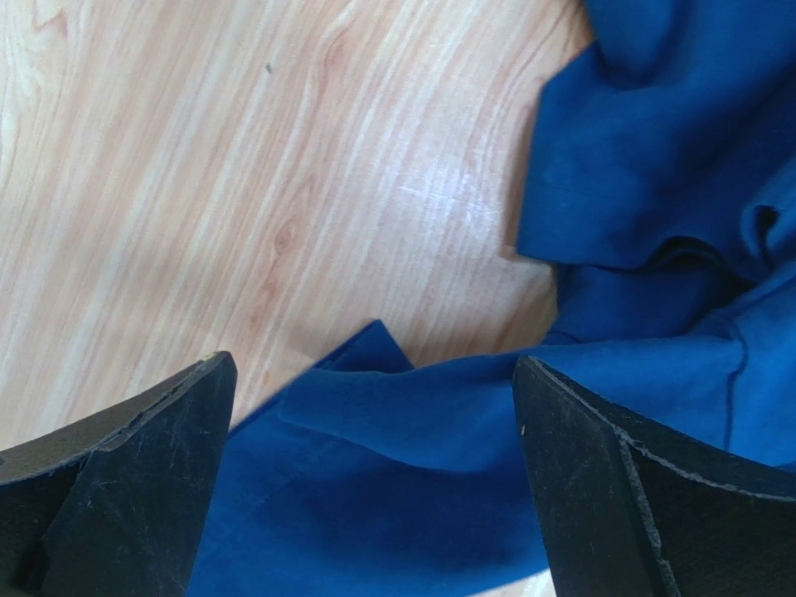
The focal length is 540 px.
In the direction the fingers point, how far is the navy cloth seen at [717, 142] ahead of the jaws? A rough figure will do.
The navy cloth seen at [717, 142] is 7 cm ahead.
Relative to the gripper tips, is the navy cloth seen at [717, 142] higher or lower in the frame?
In the frame, the navy cloth seen at [717, 142] appears higher than the gripper tips.
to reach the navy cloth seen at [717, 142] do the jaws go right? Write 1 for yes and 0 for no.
1
